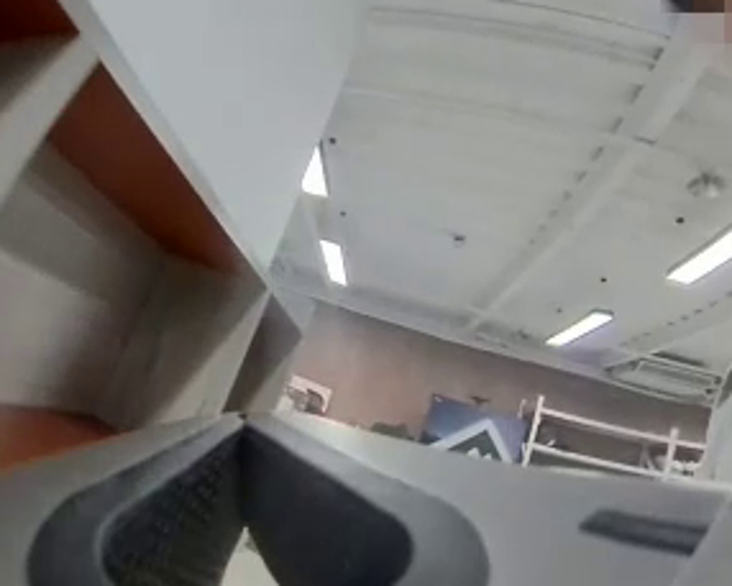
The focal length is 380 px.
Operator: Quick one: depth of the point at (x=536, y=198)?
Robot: It's 284.0 centimetres away.
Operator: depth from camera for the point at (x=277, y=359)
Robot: Approximately 62.4 centimetres.
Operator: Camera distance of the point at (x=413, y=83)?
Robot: The camera is 210.7 centimetres from the point at (x=413, y=83).
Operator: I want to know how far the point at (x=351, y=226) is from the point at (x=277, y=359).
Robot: It's about 350.3 centimetres.
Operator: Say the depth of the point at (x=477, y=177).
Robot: Around 280.0 centimetres.
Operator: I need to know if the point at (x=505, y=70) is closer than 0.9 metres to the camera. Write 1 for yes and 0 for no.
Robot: 0
